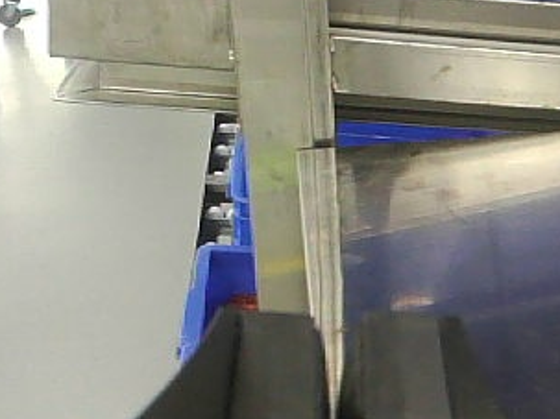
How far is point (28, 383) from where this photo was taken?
60.43 inches

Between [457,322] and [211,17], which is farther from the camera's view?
[211,17]

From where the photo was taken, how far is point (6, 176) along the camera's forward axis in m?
2.375

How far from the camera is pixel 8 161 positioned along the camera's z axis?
97.54 inches

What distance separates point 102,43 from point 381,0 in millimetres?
190

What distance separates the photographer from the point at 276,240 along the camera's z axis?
0.610 m

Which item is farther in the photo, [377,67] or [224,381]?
[377,67]

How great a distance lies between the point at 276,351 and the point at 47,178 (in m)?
2.330

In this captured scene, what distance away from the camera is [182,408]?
0.310 feet

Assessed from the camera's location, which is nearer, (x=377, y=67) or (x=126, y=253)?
(x=377, y=67)

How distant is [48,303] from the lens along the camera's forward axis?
1760 millimetres

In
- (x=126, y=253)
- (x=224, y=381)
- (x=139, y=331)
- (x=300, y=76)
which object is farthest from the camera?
(x=126, y=253)

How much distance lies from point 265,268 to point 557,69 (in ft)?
0.774

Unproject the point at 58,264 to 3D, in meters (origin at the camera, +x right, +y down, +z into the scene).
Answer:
(-0.454, 0.113, 1.906)

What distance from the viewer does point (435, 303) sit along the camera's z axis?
1.305 feet

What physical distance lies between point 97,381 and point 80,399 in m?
0.049

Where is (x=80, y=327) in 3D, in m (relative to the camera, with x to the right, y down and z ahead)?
(-0.358, 0.212, 1.673)

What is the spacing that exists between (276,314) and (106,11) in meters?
0.526

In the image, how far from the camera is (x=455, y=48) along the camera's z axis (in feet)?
1.928

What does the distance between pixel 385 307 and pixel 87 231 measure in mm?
1709

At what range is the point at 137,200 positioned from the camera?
2178 mm

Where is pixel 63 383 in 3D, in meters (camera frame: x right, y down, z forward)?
(-0.350, 0.282, 1.518)

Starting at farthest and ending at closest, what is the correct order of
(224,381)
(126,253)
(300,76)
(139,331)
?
(126,253)
(139,331)
(300,76)
(224,381)
